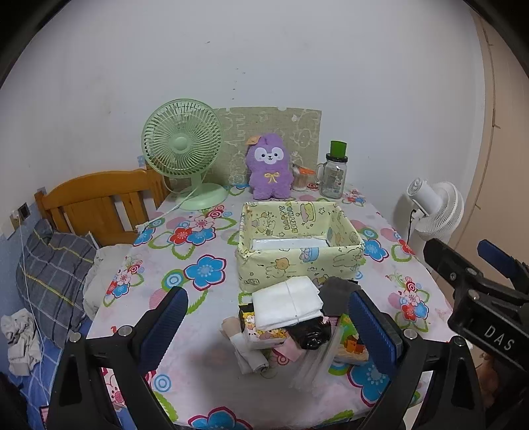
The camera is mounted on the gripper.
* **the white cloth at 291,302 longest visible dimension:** 8.7 centimetres
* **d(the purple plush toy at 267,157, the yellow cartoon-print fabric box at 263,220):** 27.0 centimetres
